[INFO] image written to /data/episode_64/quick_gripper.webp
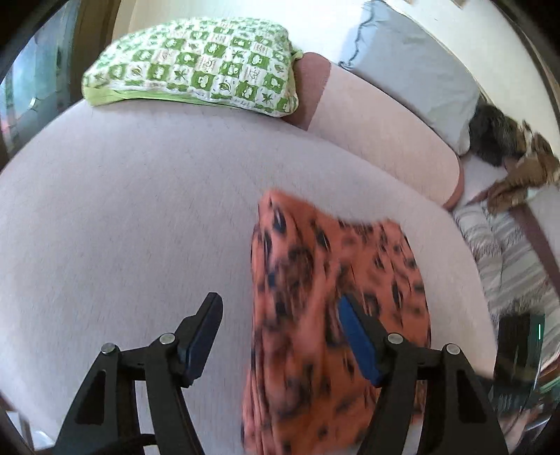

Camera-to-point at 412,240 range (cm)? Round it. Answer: 40 cm.
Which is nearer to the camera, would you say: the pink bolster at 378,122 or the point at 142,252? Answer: The point at 142,252.
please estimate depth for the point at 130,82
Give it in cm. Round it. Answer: 29 cm.
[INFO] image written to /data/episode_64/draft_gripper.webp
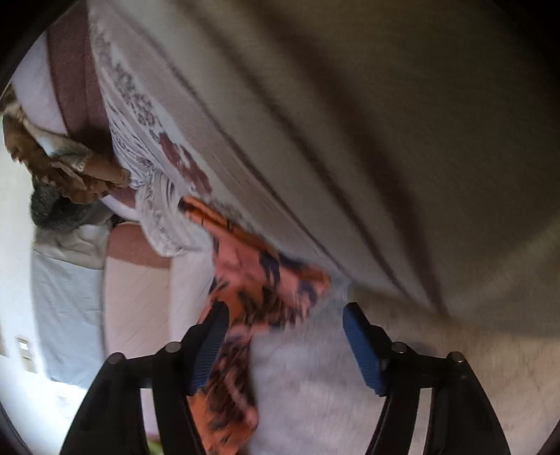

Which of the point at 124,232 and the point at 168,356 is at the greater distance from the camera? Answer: The point at 124,232.
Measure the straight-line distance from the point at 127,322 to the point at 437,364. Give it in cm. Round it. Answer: 62 cm.
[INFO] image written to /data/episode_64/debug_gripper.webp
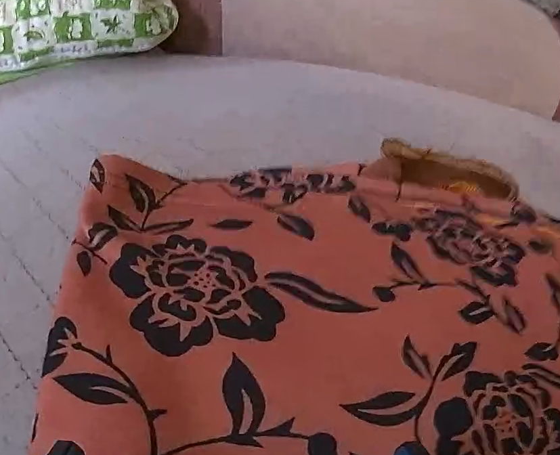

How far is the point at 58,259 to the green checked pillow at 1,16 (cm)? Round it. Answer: 40 cm.
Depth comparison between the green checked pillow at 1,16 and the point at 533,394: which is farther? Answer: The green checked pillow at 1,16.
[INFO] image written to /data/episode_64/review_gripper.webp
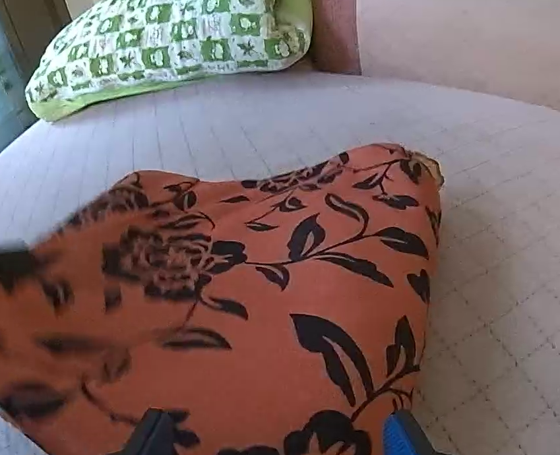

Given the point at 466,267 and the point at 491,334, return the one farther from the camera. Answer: The point at 466,267.
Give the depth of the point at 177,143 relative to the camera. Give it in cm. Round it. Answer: 43 cm.
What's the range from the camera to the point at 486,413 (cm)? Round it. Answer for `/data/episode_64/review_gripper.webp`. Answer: 17 cm.
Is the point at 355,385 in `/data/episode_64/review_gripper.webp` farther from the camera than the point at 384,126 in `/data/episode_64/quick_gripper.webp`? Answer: No.
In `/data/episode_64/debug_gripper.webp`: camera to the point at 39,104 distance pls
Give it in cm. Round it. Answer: 41 cm.
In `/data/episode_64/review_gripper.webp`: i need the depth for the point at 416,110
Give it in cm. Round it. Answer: 42 cm.
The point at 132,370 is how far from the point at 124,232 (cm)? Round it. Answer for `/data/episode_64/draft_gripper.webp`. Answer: 59 cm.
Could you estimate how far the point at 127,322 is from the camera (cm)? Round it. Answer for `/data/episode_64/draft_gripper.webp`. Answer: 44 cm.
